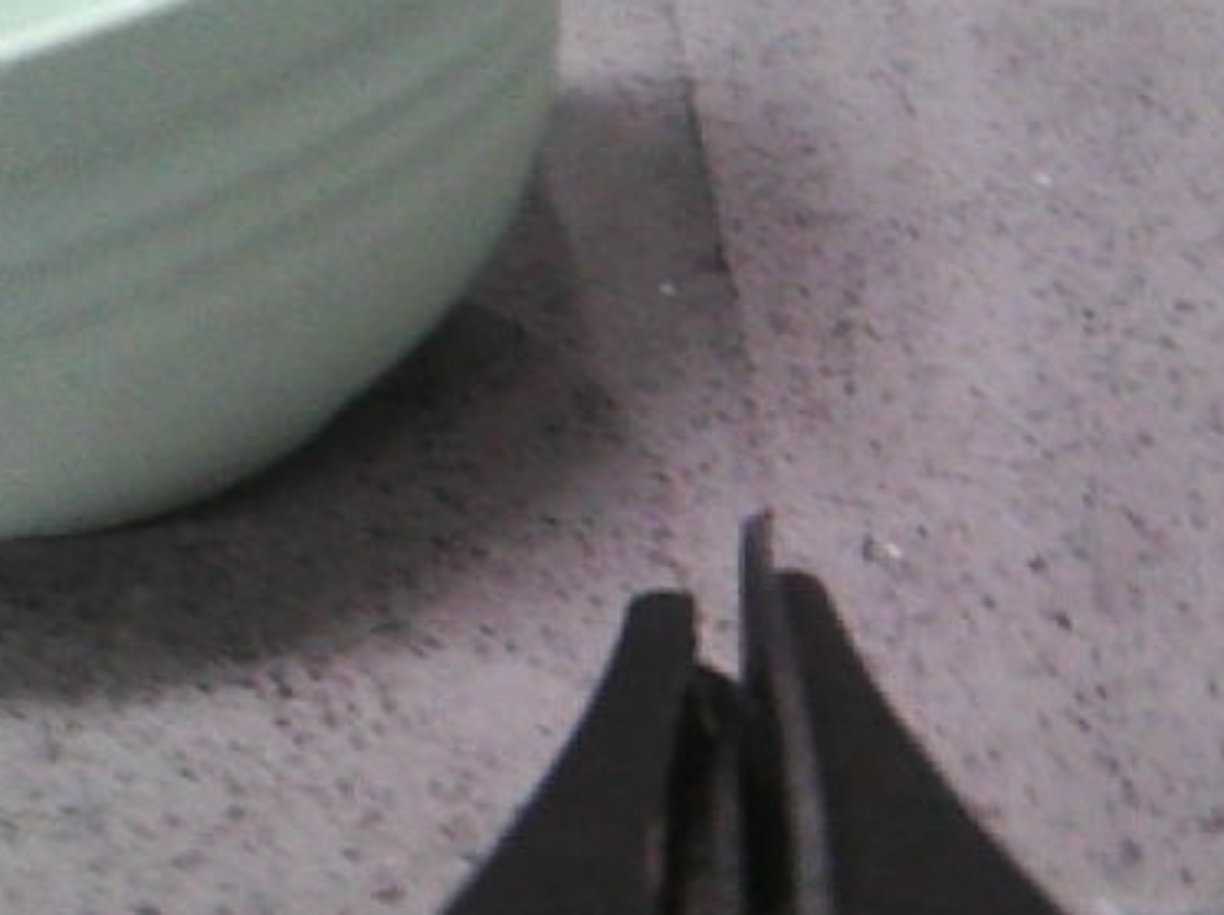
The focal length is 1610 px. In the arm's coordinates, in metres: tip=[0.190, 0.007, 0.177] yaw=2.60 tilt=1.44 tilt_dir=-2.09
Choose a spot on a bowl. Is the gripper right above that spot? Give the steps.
Bowl: pixel (109, 60)
Spot straight below the gripper: below the picture
Gap right in the picture ≈ -0.063 m
Gap up in the picture ≈ 0.082 m
Picture right, in the arm's axes = (cos(yaw), sin(yaw)) = (cos(2.60), sin(2.60)) = (-0.857, 0.516)
Picture up, in the arm's axes = (-sin(yaw), cos(yaw)) = (-0.516, -0.857)
Move = gap right × picture right + gap up × picture up = -0.063 × (-0.857, 0.516) + 0.082 × (-0.516, -0.857) = (0.012, -0.103) m
Goal = tip + move = (0.190, 0.007) + (0.012, -0.103) = (0.202, -0.096) m
Length of the move = √(0.012² + (-0.103)²) = 0.104 m
Lined up (within 0.02 m)? 0.104 ≥ 0.02, so no
